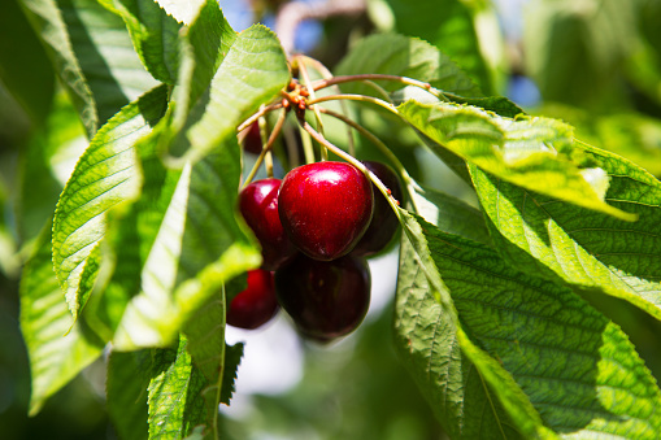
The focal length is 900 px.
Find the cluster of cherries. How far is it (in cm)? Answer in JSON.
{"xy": [314, 247], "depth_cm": 20.9}
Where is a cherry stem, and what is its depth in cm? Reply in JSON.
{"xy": [379, 78], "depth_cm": 23.9}
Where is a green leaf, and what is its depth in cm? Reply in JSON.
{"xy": [100, 190], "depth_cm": 20.2}
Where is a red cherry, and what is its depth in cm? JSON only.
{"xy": [325, 208], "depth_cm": 20.6}
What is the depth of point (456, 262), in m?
0.207
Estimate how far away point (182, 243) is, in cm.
16.9
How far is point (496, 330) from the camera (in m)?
0.205
